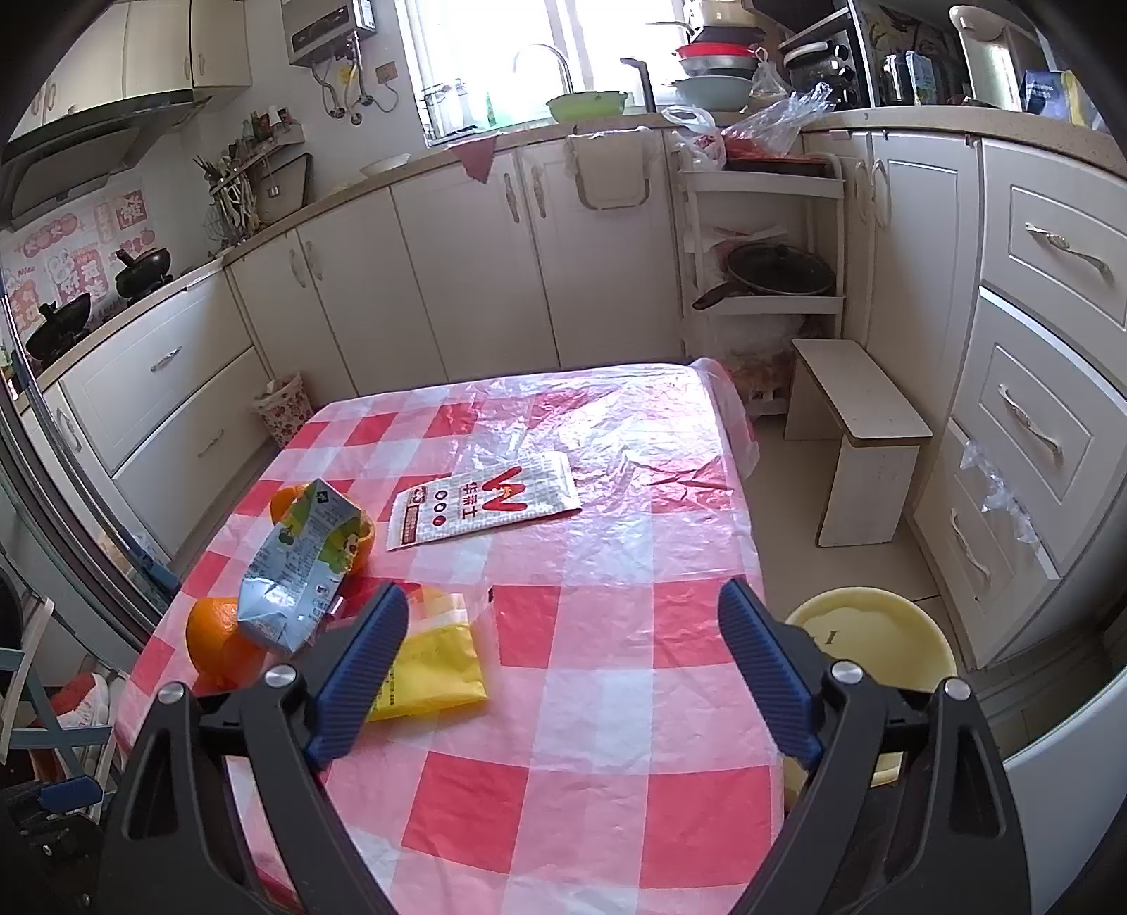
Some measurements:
Carrying the yellow wrapper at x=436, y=671 to the yellow bin at x=870, y=627 means a horizontal move to the right in the frame.
Relative to the printed wrapper at x=526, y=487, the yellow bin at x=870, y=627 is on the right in the image.
the yellow wrapper at x=436, y=671 is the destination; in depth from the camera, the yellow bin at x=870, y=627 goes closer
toward the yellow wrapper at x=436, y=671, the camera-relative depth direction for the printed wrapper at x=526, y=487: closer
